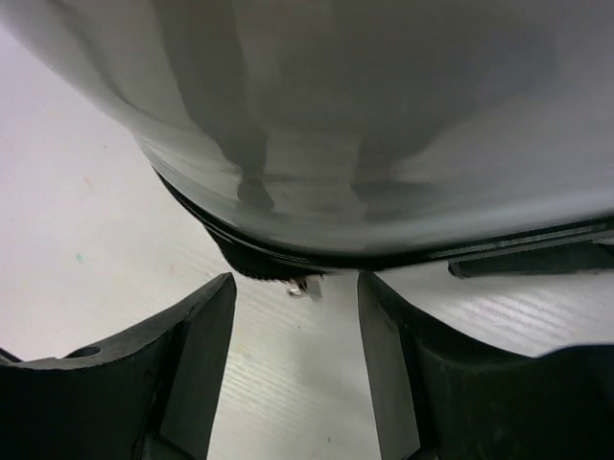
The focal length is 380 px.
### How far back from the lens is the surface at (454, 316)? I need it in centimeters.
20.8 cm

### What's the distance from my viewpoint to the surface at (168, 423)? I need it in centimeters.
8.1 cm

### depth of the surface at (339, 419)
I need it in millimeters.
205 mm

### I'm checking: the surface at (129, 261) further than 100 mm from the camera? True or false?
true

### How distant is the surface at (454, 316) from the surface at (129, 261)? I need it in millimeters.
205 mm

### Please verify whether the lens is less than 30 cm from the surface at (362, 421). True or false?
true

